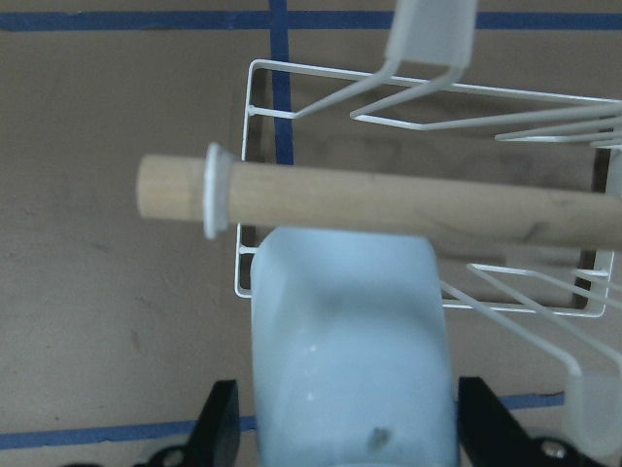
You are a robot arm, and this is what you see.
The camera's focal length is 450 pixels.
> Please compare pixel (464,30) and the cup seen at (350,332) and say which is nearer to the camera.
pixel (464,30)
> distance from pixel (464,30) to the cup seen at (350,332)?
about 8.7cm
> Please tell me the depth of pixel (215,433) as seen from the camera.
about 11.8cm
> Can you measure pixel (108,72) to pixel (215,433)?
about 21.2cm
> camera to pixel (97,362) distance pls
about 26.9cm
> More than 41cm between the camera and pixel (65,224)?
no
